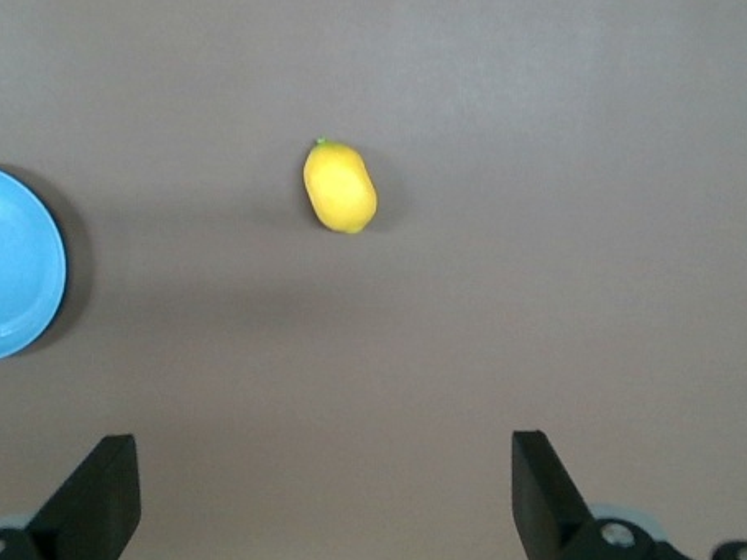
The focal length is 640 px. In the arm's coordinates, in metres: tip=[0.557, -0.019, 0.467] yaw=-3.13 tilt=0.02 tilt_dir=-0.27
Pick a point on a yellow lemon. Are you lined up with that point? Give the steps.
Yellow lemon: pixel (340, 189)
Where the gripper would land: (363, 223)
Error right in the image ~ -0.020 m
Error up in the image ~ 0.032 m
Image right, in the arm's axes = (cos(yaw), sin(yaw)) = (cos(-3.13), sin(-3.13)) = (-1.000, -0.012)
Image up, in the arm's axes = (-sin(yaw), cos(yaw)) = (0.012, -1.000)
Move = error right * image right + error up * image up = -0.020 * (-1.000, -0.012) + 0.032 * (0.012, -1.000) = (0.020, -0.032) m
New position = tip + move = (0.557, -0.019) + (0.020, -0.032) = (0.577, -0.051) m
Length of the move = sqrt(0.020**2 + (-0.032)**2) = 0.038 m
Lined up (within 0.02 m)? 0.038 >= 0.02, so no
